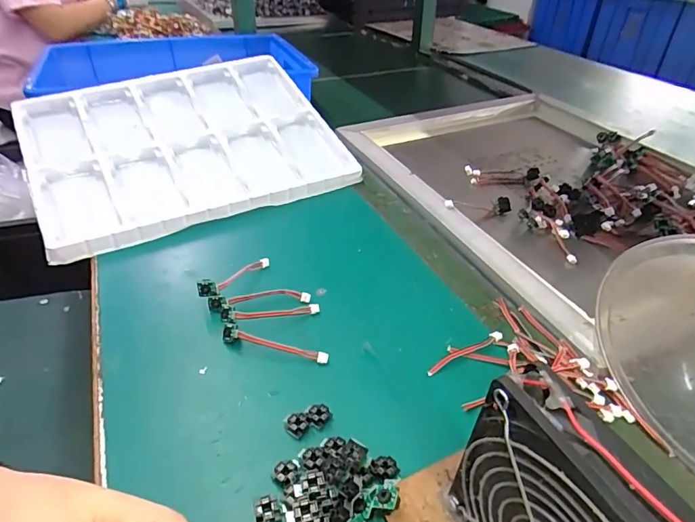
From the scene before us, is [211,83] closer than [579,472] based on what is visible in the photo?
No

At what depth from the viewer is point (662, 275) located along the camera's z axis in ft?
0.886

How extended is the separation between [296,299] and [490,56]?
1.087 m

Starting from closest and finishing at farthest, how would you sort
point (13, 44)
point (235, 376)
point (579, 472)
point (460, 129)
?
point (579, 472)
point (235, 376)
point (460, 129)
point (13, 44)

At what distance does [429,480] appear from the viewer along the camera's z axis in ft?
0.919

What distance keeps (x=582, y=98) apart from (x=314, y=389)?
112.5 cm

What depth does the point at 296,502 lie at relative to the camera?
26.4cm

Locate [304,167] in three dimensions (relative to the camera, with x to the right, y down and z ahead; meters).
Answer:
(-0.056, -0.122, 0.590)

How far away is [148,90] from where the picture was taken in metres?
0.656

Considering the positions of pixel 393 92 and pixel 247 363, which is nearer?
pixel 247 363

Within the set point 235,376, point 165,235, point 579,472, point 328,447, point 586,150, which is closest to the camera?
point 579,472

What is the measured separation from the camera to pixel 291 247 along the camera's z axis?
494mm

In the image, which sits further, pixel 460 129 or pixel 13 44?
pixel 13 44

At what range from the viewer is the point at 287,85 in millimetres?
669

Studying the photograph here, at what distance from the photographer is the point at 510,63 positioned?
122.6cm

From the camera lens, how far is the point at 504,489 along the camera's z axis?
206mm

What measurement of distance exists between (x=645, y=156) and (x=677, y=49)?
84.75 inches

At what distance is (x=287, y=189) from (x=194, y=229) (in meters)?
0.120

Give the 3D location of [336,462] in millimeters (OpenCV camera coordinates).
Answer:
(-7, 126, 284)

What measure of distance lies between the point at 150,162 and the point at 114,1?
0.963 metres

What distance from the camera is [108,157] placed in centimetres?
56.7

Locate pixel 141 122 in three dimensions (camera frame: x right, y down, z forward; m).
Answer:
(-0.280, -0.189, 0.619)

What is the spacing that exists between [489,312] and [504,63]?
1.032 metres
